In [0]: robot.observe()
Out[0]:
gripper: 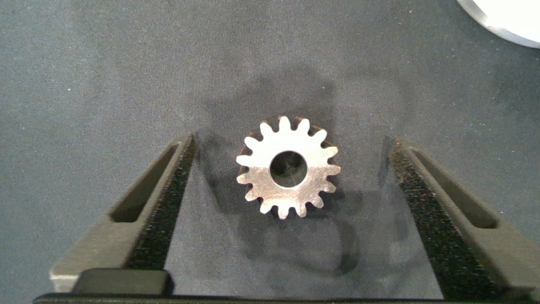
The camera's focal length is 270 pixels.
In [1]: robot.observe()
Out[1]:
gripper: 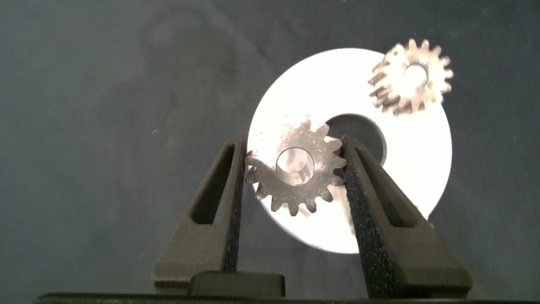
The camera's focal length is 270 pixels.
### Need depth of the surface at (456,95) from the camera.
19.7 cm.

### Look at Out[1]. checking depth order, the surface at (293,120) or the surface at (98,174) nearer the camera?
The surface at (293,120).

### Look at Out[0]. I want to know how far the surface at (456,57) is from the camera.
13.2 cm.

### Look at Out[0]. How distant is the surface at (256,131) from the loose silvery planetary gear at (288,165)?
2.2 cm.

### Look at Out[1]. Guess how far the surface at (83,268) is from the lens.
19.9 cm.

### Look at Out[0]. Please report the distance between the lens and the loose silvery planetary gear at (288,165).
13.1 cm.

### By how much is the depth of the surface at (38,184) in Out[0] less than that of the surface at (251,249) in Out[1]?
6.4 cm.

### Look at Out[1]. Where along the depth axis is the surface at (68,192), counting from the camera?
20.1 cm.

